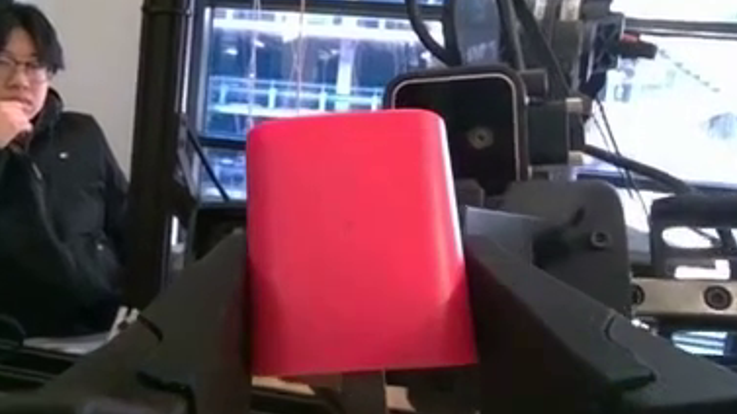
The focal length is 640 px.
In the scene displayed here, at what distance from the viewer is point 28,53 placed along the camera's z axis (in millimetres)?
1194

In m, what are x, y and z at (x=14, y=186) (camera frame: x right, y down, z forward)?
(-0.729, -0.040, 1.237)

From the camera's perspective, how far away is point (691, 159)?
3489 millimetres

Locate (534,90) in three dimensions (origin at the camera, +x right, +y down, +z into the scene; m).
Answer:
(0.055, -0.039, 0.217)

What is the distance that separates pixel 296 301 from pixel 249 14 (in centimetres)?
364.9

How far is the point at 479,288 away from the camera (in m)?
0.098

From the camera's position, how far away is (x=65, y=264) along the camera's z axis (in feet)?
4.245

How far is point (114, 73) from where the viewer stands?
3050mm

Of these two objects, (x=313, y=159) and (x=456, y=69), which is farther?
(x=456, y=69)

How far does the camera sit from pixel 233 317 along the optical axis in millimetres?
83

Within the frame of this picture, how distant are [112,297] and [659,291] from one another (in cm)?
134.7

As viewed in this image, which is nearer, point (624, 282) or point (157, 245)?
point (624, 282)

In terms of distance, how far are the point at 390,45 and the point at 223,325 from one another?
3522mm

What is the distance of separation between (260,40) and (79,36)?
0.990 m

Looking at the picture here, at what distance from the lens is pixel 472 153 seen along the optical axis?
0.719ft

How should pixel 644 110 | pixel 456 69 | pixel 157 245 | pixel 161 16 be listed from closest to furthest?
pixel 456 69 → pixel 161 16 → pixel 157 245 → pixel 644 110

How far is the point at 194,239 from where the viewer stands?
22.8 centimetres

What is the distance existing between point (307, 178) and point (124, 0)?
333.1 cm

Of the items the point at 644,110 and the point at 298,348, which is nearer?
the point at 298,348

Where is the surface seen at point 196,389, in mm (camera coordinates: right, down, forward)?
(-19, 20, 69)

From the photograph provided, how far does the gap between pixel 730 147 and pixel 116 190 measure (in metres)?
3.195

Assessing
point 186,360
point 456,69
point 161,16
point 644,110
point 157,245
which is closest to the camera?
point 186,360

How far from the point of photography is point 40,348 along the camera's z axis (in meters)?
0.677
